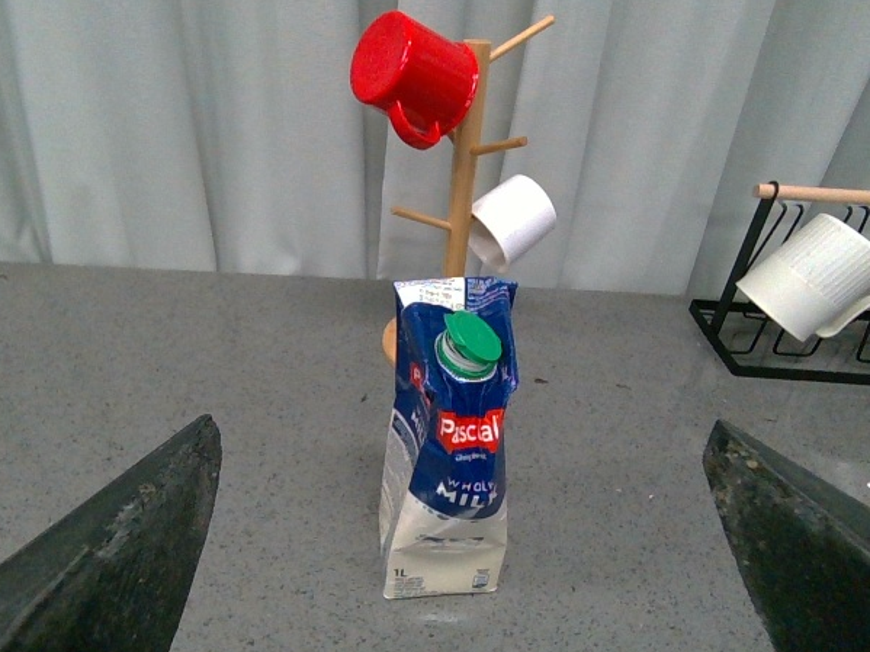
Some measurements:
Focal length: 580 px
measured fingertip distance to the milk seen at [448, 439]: 0.176m.
